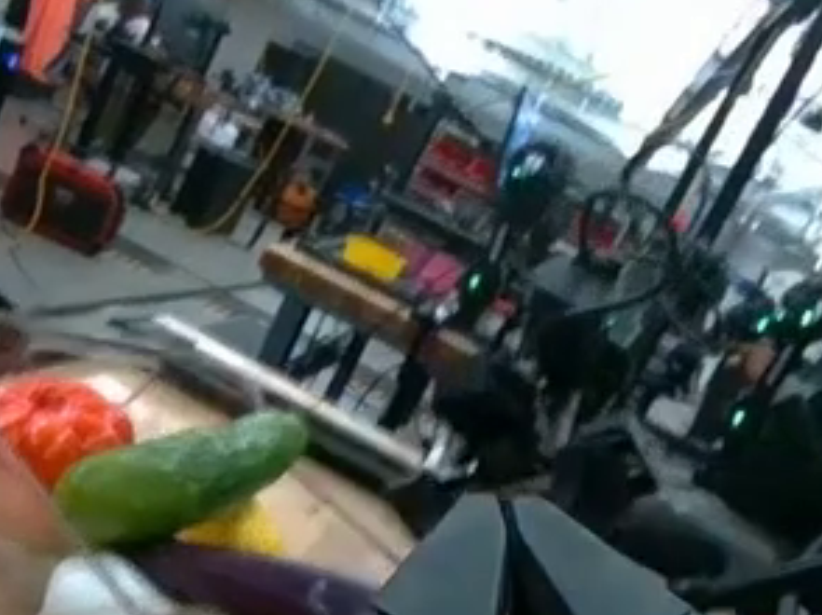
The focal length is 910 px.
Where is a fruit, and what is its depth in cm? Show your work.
Pixel: (138, 490)
Edge pixels: (172, 434), (195, 523)
Apparent size = √((195 − 172)² + (523 − 434)²) = 92 px
Real size ≈ 4.0 cm
Distance from the camera = focal length × real size ÷ apparent size = 910 × 4.0 ÷ 92 = 39.6 cm
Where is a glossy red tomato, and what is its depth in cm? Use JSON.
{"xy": [51, 417], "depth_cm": 39.5}
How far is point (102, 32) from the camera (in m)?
4.748
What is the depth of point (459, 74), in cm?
471.9
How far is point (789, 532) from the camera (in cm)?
219.8
